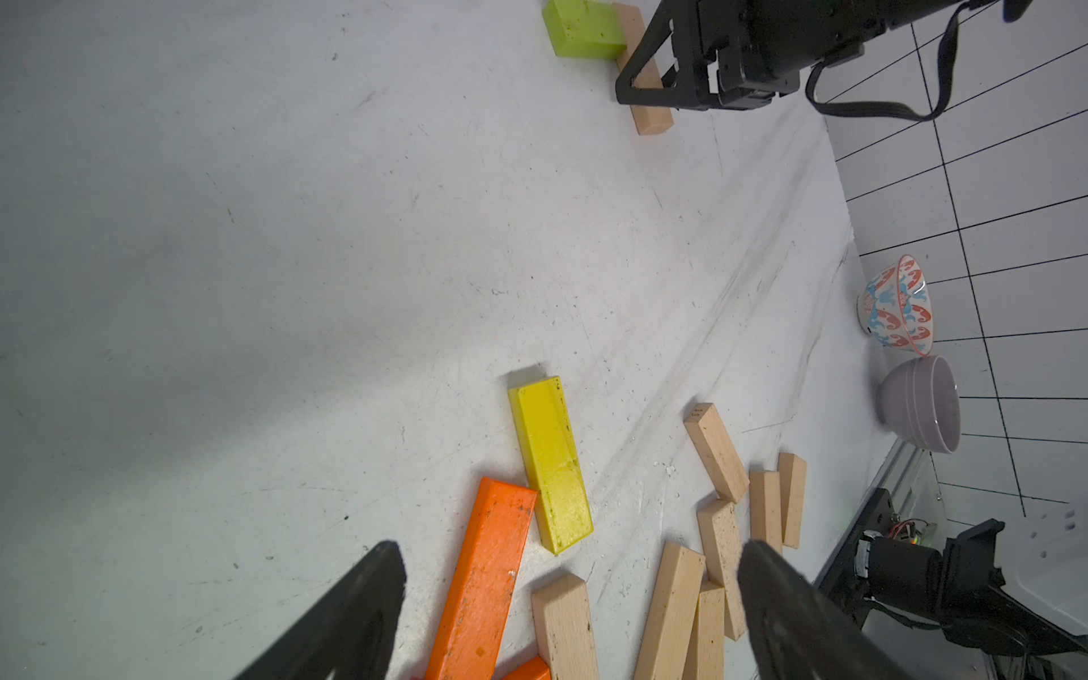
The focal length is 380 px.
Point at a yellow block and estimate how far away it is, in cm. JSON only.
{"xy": [549, 465], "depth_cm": 21.4}
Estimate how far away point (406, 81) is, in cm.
20.6
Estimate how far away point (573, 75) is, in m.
0.27
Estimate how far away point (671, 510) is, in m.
0.28
